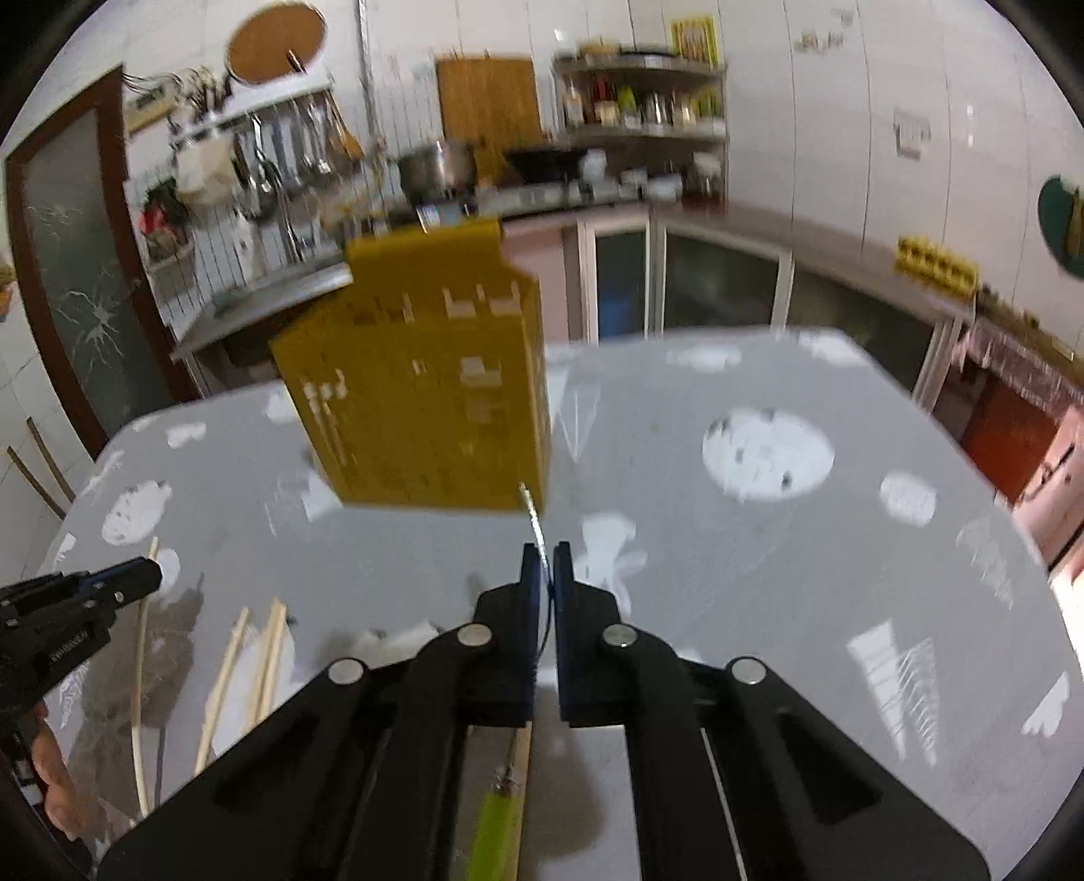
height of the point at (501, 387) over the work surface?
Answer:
8.9 cm
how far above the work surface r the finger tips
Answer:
8.9 cm
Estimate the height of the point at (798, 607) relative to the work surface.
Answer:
0.0 cm
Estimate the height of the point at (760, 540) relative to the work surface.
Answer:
0.0 cm
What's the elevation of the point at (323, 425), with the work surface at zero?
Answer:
6.8 cm
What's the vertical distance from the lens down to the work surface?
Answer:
20.0 cm
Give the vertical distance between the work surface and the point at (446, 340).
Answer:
11.7 cm
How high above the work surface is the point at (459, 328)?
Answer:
12.3 cm
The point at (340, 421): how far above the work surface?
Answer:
7.1 cm
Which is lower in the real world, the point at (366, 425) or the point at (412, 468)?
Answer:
The point at (412, 468)
